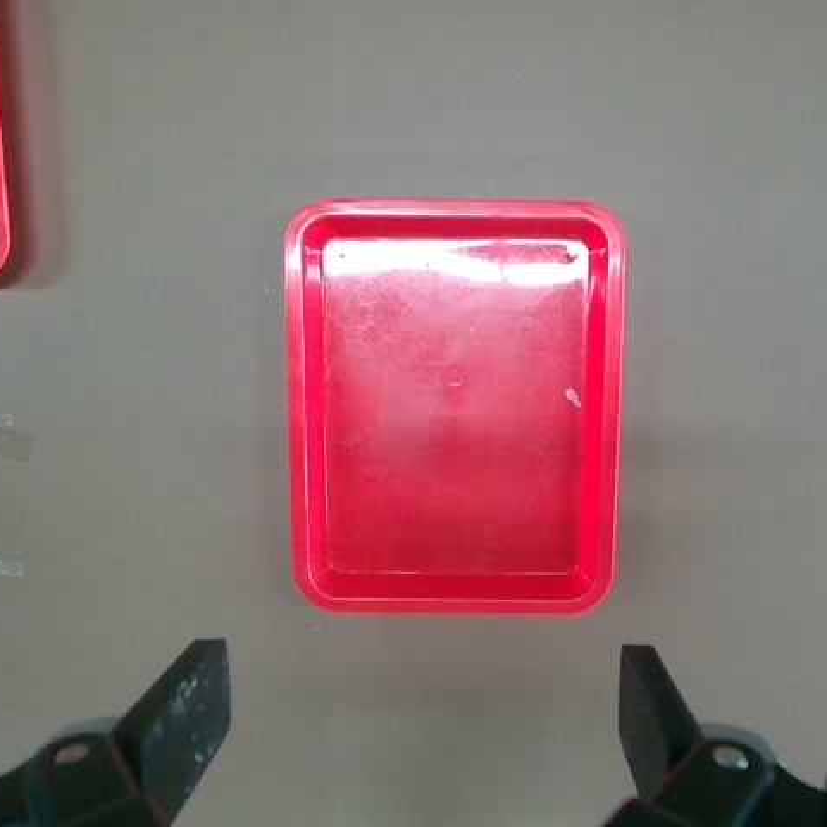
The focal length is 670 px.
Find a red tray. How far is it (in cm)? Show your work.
Position in the image: (457, 326)
Endpoints: (451, 610), (456, 202)
Apparent size = sqrt((456 - 451)^2 + (610 - 202)^2) = 408 px
True size: about 32.8 cm
Distance = focal length * true size / apparent size = 670 * 32.8 / 408 = 53.9 cm
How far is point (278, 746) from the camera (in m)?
0.603
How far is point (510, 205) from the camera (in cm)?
51.4
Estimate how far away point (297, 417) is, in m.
0.534
